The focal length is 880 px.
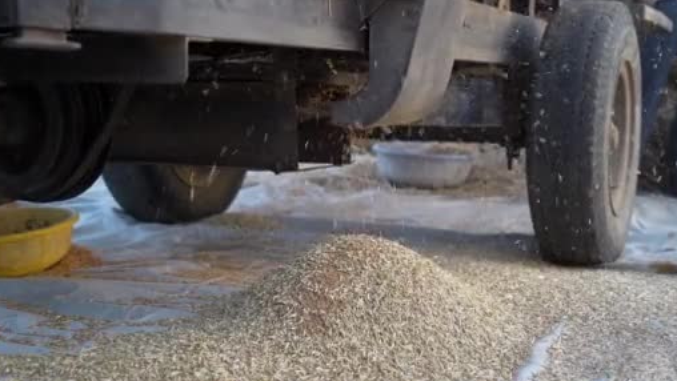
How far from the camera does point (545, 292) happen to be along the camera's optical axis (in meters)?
2.41

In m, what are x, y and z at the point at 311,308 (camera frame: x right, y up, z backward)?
(-0.06, -0.25, -1.88)

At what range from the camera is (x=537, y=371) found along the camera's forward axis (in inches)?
69.7

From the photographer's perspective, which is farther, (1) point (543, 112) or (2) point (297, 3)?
(1) point (543, 112)

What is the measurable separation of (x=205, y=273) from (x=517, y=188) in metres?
2.63

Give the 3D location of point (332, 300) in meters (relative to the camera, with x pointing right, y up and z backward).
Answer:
(-0.01, -0.24, -1.90)

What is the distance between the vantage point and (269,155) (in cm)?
258

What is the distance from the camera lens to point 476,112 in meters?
2.93

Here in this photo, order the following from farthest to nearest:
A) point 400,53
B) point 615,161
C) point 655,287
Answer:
point 615,161
point 655,287
point 400,53

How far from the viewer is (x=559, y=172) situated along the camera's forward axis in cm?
264

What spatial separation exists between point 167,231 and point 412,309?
174cm

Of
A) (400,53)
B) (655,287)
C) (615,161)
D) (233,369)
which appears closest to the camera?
(233,369)

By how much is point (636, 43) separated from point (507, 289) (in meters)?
1.12

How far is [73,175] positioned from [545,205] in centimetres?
138

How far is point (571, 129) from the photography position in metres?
2.61

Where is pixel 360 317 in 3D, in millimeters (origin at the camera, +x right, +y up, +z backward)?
(47, -270, -1864)

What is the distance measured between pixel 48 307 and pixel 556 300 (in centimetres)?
131

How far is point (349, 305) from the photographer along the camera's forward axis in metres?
1.89

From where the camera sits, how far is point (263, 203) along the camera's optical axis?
4.35 m

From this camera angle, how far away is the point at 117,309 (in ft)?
7.11

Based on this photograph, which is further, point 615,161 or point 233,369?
point 615,161

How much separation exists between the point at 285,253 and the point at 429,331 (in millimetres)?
1258

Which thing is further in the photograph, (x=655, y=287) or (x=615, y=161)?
(x=615, y=161)
